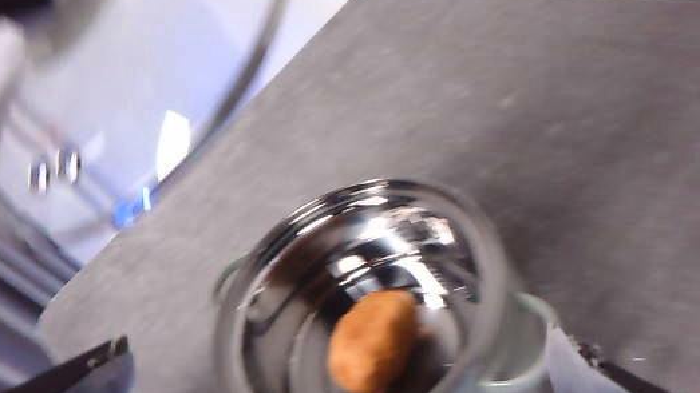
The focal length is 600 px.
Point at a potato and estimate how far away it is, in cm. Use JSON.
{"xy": [372, 338], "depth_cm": 46.3}
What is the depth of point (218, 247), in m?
0.78
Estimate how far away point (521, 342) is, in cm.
40.1
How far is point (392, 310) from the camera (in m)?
0.48
